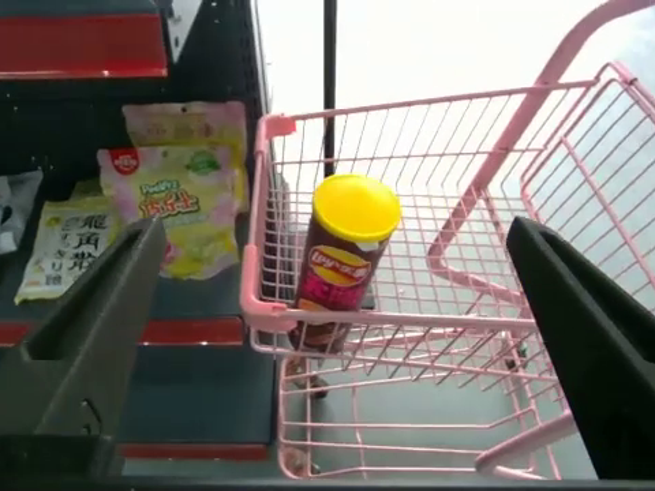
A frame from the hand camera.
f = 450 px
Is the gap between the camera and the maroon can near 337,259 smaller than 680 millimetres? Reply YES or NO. YES
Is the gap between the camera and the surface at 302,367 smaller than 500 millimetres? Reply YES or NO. NO
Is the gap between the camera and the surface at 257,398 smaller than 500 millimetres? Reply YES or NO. NO
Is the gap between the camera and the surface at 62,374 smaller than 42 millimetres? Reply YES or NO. NO
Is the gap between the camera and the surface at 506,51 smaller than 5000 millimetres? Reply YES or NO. YES
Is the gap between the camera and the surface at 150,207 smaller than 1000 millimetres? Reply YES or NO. YES
